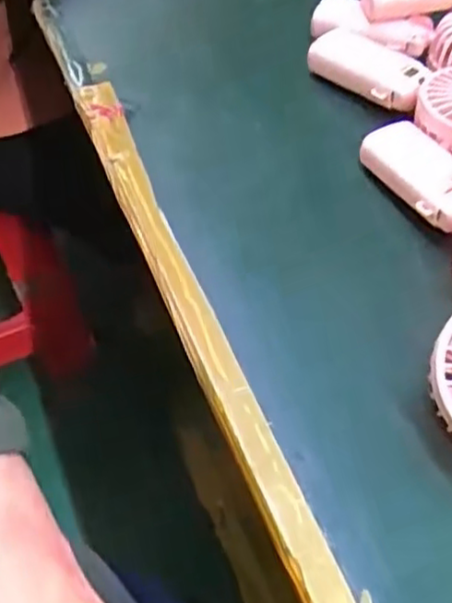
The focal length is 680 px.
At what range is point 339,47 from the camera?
509mm

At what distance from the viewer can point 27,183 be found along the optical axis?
806 mm

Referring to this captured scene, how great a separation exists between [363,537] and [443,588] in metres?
0.041

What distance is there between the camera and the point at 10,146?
0.738m

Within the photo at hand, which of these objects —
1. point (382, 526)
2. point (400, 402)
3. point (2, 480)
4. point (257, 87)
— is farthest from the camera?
point (257, 87)

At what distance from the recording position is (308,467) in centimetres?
34.4

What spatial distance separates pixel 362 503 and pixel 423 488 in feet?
0.108

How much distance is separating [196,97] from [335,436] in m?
0.271

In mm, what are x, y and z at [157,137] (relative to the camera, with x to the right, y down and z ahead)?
(-48, -115, 482)

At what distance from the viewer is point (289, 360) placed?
388 millimetres

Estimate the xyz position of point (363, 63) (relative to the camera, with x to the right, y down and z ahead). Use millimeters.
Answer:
(103, -177, 506)

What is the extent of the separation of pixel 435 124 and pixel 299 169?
0.099 metres

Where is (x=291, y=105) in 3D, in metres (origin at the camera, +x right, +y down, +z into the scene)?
(0.051, -0.149, 0.521)

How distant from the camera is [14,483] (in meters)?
0.287

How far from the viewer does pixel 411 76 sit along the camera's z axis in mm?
503

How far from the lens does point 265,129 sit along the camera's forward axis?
0.492 metres

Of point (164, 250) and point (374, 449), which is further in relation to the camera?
point (164, 250)

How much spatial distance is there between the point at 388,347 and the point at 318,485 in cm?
9.5

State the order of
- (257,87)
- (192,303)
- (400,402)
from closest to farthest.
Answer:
(400,402)
(192,303)
(257,87)

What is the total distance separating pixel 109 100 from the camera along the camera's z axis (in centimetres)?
50.0

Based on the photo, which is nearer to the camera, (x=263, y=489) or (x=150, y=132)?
(x=263, y=489)

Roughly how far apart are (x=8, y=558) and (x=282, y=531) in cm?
12.2
